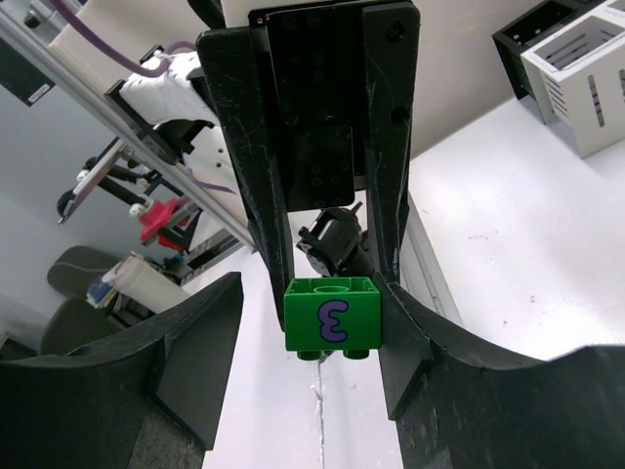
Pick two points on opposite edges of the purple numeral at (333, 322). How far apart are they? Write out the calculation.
Real span ~ 1.4 cm
Edge pixels: (333, 300), (333, 342)
Span in pixels = 342 - 300 = 42 px
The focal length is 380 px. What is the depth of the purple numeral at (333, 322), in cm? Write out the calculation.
Distance from the camera = focal length * real span / span in pixels = 380 * 1.4 / 42 = 12.7 cm
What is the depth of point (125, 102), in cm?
44.2
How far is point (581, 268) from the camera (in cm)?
42.0
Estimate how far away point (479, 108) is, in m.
0.740
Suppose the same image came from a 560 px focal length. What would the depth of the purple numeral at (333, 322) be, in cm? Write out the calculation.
Distance from the camera = focal length * real span / span in pixels = 560 * 1.4 / 42 = 18.7 cm
